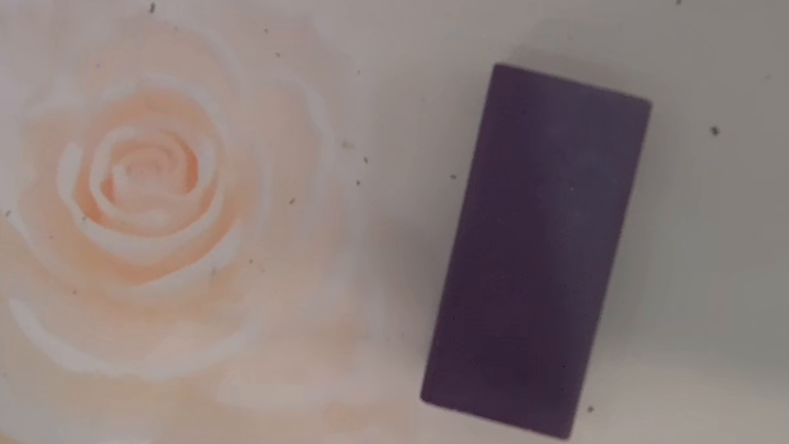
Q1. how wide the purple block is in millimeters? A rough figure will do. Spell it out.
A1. Thirty millimetres.

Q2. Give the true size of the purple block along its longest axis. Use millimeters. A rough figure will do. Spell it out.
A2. Sixty-two millimetres.

